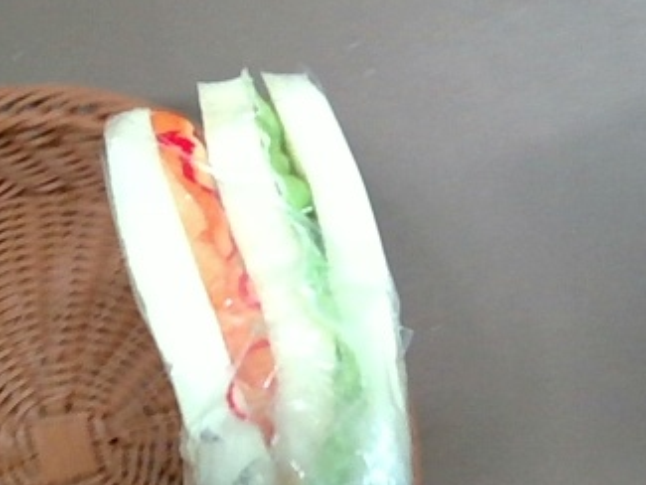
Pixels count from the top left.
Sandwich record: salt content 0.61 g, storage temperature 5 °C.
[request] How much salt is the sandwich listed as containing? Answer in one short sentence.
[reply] The sandwich is listed as containing 0.61 g of salt.
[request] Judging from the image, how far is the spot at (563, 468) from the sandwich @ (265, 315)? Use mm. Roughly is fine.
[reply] about 234 mm
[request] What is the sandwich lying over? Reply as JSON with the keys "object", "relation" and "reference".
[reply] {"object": "sandwich", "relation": "on", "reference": "woven brown basket"}
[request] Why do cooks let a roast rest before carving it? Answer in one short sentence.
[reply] Resting helps the meat hold on to its juices when it is cut.
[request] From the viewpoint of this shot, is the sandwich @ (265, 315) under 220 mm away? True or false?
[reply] true
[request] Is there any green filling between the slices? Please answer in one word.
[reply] Yes
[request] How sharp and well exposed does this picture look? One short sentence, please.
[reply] The picture is rather soft and grainy, with the pale areas looking overexposed.
